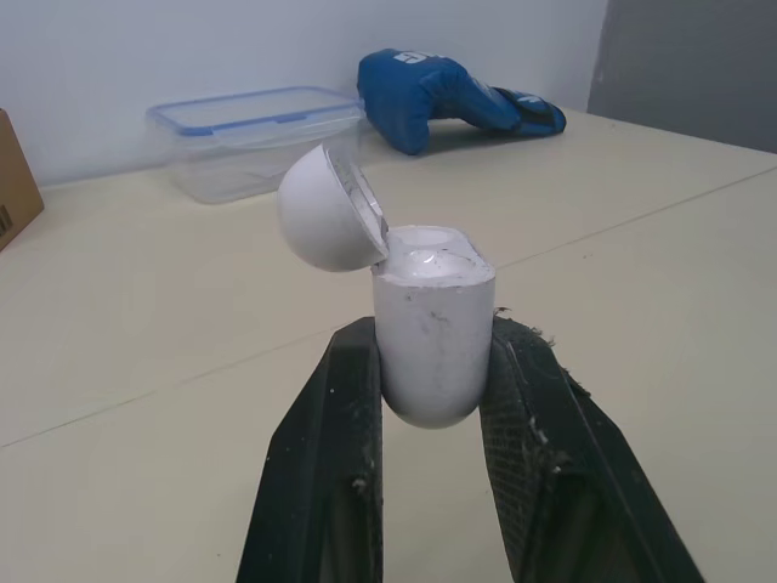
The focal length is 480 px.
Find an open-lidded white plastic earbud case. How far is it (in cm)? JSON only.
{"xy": [432, 284], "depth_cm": 7.3}
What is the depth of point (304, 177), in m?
0.074
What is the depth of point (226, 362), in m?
0.278
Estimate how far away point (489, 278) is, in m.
0.076
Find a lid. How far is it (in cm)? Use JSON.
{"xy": [333, 224], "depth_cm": 7.3}
